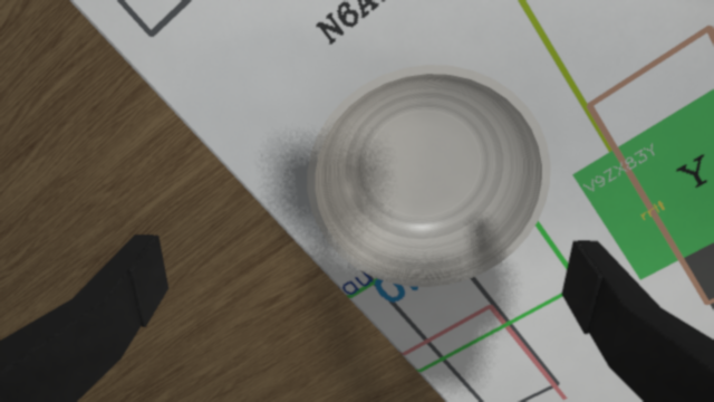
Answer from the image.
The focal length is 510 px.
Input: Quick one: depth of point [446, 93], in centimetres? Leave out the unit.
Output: 19.1
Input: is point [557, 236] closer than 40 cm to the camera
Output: Yes.
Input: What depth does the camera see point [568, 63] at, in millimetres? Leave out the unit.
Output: 194
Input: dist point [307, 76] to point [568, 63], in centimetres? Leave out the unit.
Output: 10.0
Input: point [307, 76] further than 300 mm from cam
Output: No.
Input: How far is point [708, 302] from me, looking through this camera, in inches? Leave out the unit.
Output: 9.4
